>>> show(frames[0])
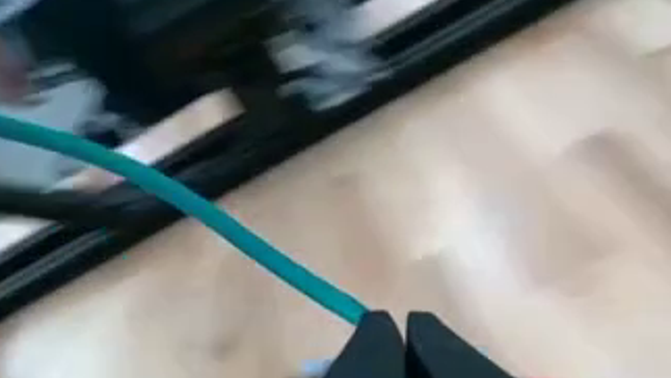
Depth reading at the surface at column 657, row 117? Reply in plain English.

The depth is 0.356 m.

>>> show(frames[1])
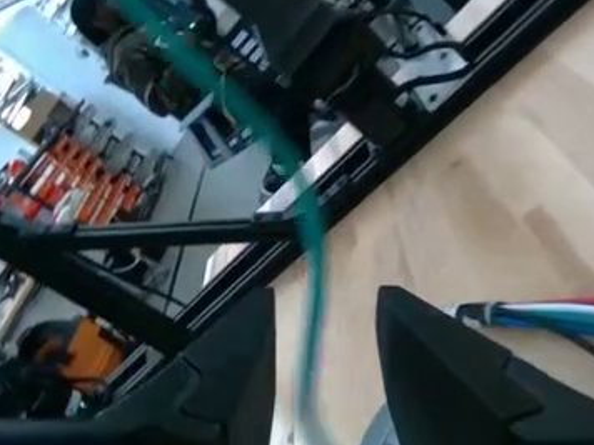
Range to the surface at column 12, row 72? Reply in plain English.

4.691 m, roughly.

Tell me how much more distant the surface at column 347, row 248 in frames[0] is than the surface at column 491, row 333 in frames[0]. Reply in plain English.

The surface at column 347, row 248 in frames[0] is farther by 0.093 m.

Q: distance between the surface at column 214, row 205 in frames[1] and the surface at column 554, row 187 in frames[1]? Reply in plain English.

Just about 3.436 m.

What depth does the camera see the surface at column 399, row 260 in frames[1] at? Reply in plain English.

The depth is 0.428 m.

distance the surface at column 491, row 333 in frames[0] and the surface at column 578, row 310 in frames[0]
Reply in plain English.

It comes to 0.040 m.

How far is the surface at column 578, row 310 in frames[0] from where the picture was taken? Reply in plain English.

Estimated at 0.292 m.

